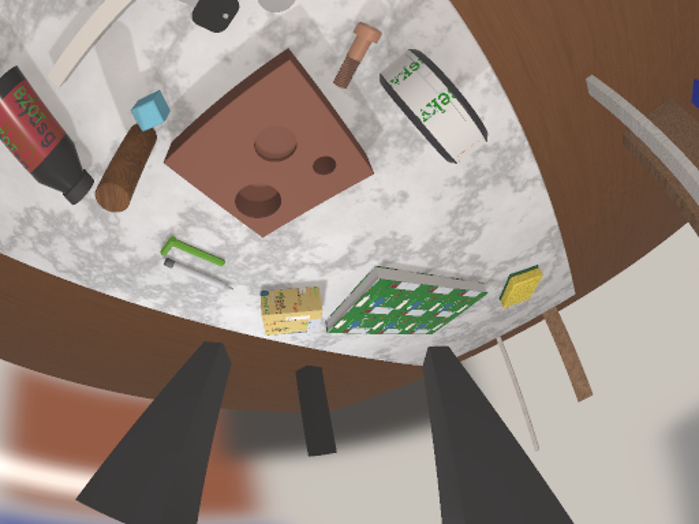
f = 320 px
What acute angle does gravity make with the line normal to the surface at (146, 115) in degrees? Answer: about 0°
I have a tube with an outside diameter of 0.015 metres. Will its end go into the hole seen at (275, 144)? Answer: yes
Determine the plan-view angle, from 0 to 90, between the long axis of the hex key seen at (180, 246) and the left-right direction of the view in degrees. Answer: about 50°
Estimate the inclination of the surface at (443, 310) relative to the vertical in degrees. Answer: about 90°
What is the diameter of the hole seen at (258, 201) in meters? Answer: about 0.040 metres
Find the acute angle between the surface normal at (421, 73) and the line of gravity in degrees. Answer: about 65°
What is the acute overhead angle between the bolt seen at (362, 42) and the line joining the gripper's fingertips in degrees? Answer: about 64°
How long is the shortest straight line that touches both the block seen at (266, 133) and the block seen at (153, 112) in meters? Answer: about 0.020 metres
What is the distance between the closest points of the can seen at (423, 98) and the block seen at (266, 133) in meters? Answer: about 0.040 metres
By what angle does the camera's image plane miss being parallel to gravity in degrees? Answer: about 35°
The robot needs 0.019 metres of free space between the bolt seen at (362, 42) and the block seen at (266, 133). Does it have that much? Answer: no
